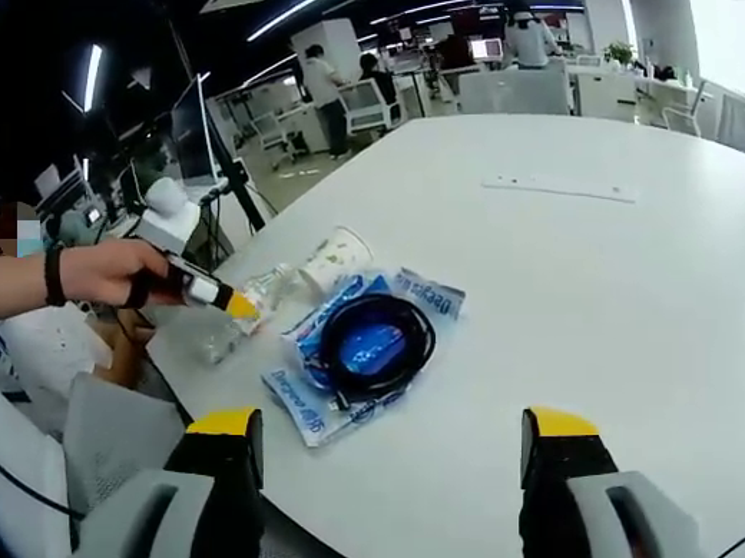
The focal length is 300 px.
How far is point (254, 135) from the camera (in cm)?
434.6
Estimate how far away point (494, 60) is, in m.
2.437
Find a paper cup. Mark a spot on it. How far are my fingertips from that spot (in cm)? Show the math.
Where the fingertips would meet: pixel (410, 400), depth ≈ 12.8 cm
Paper cup: pixel (343, 256), depth ≈ 37.9 cm
Forward = object depth - fingertip depth = 37.9 - 12.8 = 25.1 cm
Right of the fingertips ≈ -6.4 cm
Down from the fingertips ≈ -8.1 cm
Distance = √(forward² + right² + down²) = √(25.1² + (-6.4)² + (-8.1)²) = 27.1 cm
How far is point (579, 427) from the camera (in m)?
0.080
